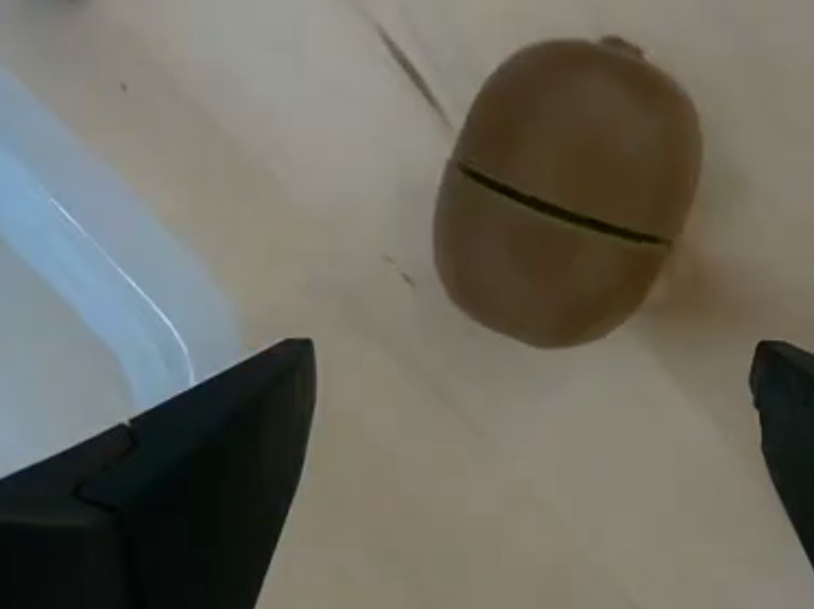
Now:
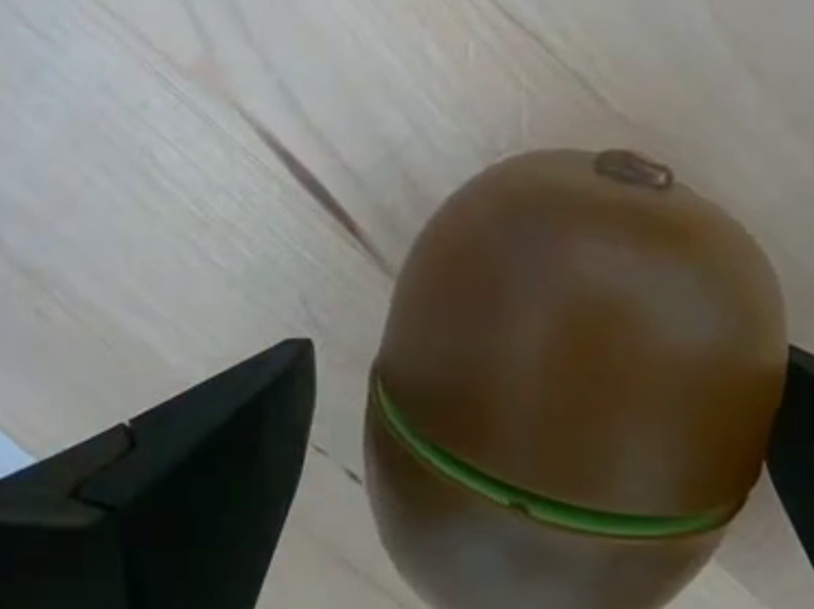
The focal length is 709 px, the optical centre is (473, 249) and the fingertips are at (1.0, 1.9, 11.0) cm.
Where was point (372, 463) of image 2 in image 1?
[441, 221]
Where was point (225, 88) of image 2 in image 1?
[359, 0]
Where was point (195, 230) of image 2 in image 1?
[323, 94]
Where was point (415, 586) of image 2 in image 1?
[453, 296]
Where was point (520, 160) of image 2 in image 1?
[547, 42]
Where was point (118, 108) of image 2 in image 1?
[285, 7]
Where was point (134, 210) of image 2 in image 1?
[284, 78]
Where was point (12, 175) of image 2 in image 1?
[203, 47]
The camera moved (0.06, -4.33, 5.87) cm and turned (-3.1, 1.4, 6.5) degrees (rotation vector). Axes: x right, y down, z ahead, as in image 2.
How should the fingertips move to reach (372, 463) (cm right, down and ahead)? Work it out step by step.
Same point in image 1: (441, 221)
Lens distortion: small
With the camera's turn undone = (441, 221) rotated by (3.1, -1.4, -6.5) degrees = (418, 187)
Disparity in y = 187 − 463 = -276 px
Pixels from centre = 187 − 249 = -62 px
Depth = (focal length × move down − pixels from centre × move ahead) / disparity = (709 × (-4.33) − (-62) × 5.87) / (-276) = (-3069.97 − (-363.94)) / (-276) = -2706.03 / (-276) = 9.8 cm
Right of the camera = (x − centre x) × depth / focal length = (372 − 473) × 9.8 / 709 = -1.4 cm
Down from the camera = (y − centre y) × depth / focal length = (463 − 249) × 9.8 / 709 = 3.0 cm
From the fingertips = (right, down, depth) − fingertips = (-1.4, 3.0, 9.8) − (1.0, 1.9, 11.0) = (-2.4, 1.1, -1.2) cm
Is that point where the fingertips would close? maybe
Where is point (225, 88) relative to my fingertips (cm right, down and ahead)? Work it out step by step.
Same point in image 1: (359, 0)
Lens distortion: small
With the camera's turn undone = (359, 0) rotated by (3.1, -1.4, -6.5) degrees = (308, -29)
Disparity in y = -29 − 88 = -117 px
Pixels from centre = -29 − 249 = -278 px
Depth = (focal length × move down − pixels from centre × move ahead) / disparity = (709 × (-4.33) − (-278) × 5.87) / (-117) = (-3069.97 − (-1631.86)) / (-117) = -1438.11 / (-117) = 12.3 cm
Right of the camera = (x − centre x) × depth / focal length = (225 − 473) × 12.3 / 709 = -4.3 cm
Down from the camera = (y − centre y) × depth / focal length = (88 − 249) × 12.3 / 709 = -2.8 cm
From the fingertips = (right, down, depth) − fingertips = (-4.3, -2.8, 12.3) − (1.0, 1.9, 11.0) = (-5.3, -4.7, 1.3) cm
Is that point where the fingertips would close? no
